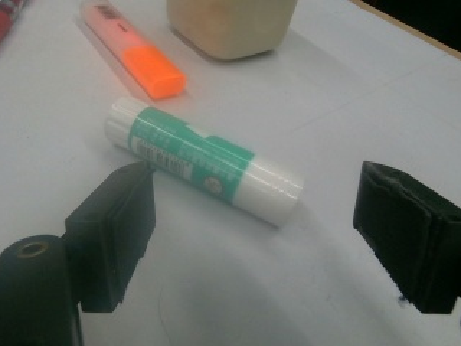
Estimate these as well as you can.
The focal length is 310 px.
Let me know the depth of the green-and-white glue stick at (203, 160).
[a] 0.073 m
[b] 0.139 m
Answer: b
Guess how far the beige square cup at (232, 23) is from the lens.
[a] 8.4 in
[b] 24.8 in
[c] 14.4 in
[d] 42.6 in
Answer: a
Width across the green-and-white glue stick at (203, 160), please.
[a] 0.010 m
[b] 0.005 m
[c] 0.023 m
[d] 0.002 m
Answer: c
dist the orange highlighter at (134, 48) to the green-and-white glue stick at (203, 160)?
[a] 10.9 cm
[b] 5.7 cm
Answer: a
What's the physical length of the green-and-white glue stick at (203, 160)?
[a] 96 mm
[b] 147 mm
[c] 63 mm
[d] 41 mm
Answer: a
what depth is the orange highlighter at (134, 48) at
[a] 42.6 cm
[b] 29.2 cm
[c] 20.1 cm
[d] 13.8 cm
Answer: c
